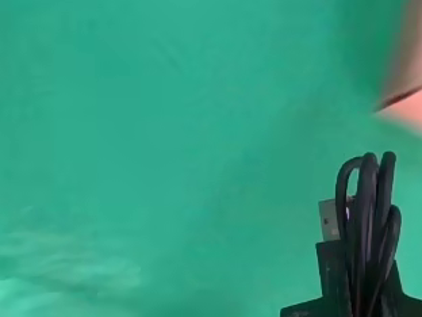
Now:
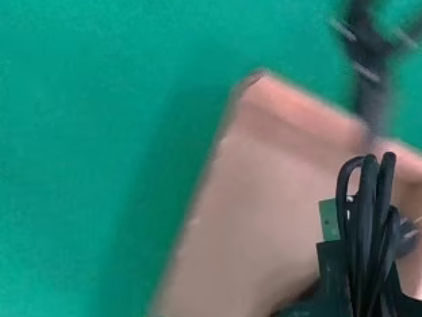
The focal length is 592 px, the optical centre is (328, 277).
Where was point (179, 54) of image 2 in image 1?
out of view
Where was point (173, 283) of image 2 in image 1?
[420, 18]
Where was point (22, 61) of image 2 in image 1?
out of view
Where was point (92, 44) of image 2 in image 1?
out of view
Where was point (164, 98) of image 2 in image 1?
out of view
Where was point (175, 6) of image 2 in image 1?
out of view
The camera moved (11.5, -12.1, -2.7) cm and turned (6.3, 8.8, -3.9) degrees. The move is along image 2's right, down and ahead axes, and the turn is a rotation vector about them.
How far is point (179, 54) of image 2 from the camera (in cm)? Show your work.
Match in image 1: out of view, so can't triangulate
Depth ≈ 40.7 cm
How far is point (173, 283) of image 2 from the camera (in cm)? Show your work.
Match in image 1: (420, 18)
Lens distortion: small
Corrected for the turn = (420, 18) rotated by (-6.3, -8.8, 3.9) degrees = (341, 99)
Shift in y = 99 − 283 = -184 px
Pixels from centre = 99 − 277 = -178 px
Depth = (focal length × move down − pixels from centre × move ahead) ÷ shift = (592 × (-12.1) − (-178) × (-2.7)) ÷ (-184) = (-7163.2 − 480.6) ÷ (-184) = -7643.8 ÷ (-184) = 41.5 cm
